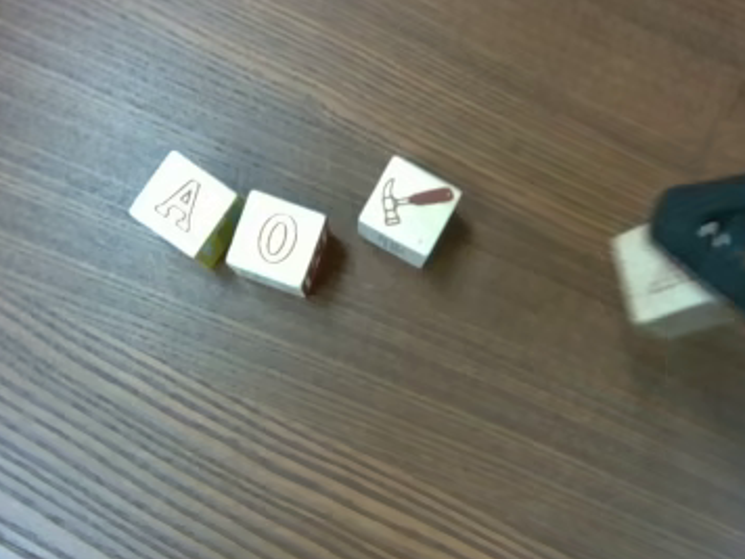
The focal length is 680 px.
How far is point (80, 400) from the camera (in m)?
0.281
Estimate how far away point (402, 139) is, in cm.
28.9
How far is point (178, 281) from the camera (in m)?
0.283
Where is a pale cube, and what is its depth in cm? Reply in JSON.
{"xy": [415, 199], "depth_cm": 25.8}
